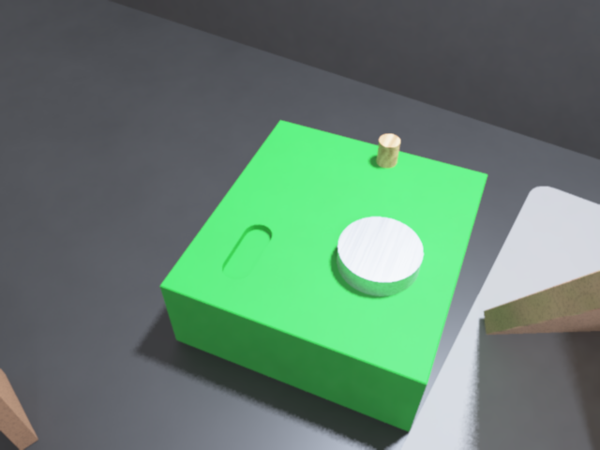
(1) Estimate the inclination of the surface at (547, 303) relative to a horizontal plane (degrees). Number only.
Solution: 90
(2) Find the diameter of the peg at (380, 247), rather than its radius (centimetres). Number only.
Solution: 4.1
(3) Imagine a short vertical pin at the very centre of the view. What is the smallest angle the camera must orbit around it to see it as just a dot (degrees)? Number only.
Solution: 42
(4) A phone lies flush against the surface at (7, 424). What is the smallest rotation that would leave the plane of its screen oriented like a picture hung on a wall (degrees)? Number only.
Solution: 0
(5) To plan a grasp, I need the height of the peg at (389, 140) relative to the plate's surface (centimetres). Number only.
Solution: 1.6
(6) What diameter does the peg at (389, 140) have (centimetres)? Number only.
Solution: 1.2
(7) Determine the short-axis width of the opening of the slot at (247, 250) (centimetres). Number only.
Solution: 1.5
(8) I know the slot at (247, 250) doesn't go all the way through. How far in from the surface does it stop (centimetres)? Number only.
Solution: 0.4
